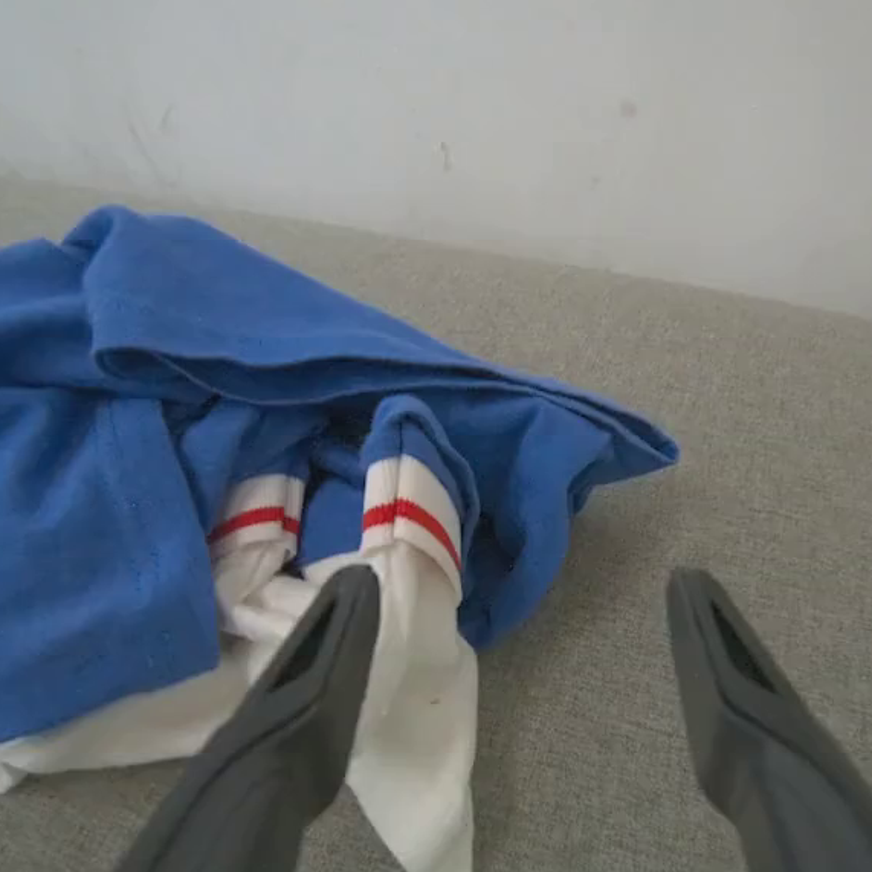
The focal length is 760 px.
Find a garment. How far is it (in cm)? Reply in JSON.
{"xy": [165, 429], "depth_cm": 20.4}
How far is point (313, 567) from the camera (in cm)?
21.9
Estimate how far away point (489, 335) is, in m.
0.36
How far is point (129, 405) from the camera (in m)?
0.20
